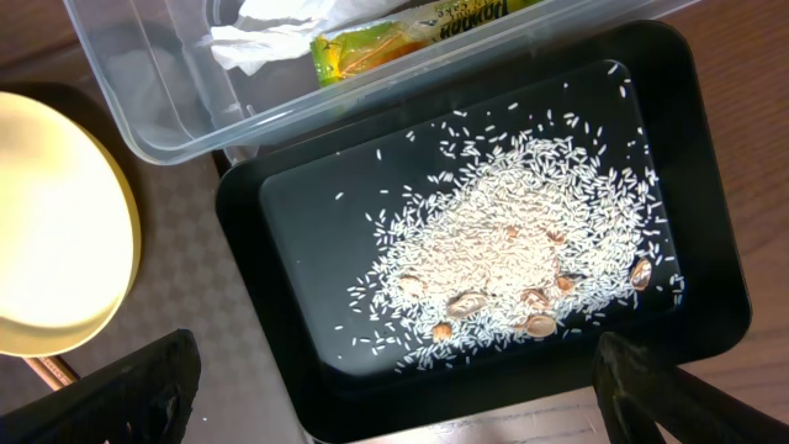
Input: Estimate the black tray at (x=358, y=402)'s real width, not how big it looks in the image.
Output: My estimate is 27.3 cm.
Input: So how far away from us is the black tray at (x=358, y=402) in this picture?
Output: I'd estimate 28.5 cm.
